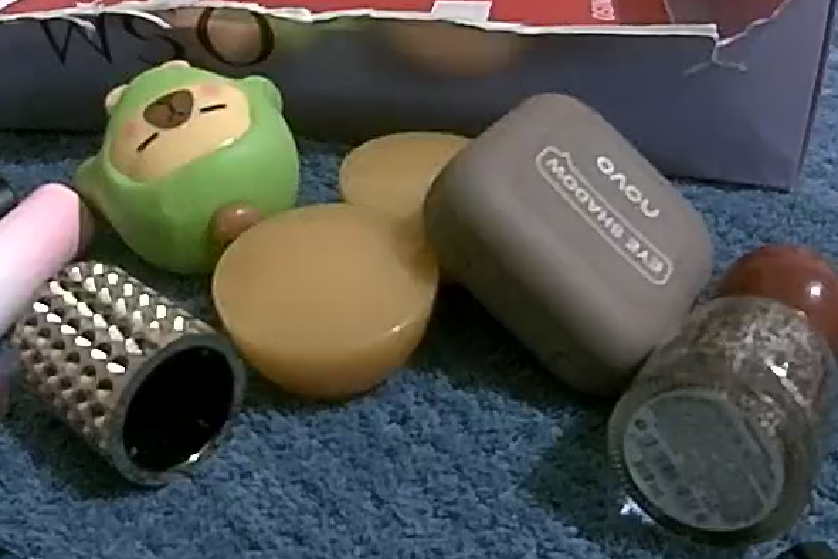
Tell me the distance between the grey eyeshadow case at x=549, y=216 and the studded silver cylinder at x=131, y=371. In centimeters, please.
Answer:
6.9
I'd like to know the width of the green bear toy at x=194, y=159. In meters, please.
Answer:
0.043
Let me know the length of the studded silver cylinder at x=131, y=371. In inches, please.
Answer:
1.4
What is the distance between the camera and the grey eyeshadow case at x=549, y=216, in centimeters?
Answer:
13.8
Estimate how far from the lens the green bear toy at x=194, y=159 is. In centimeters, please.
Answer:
15.6
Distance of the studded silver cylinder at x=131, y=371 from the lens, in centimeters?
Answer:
11.6
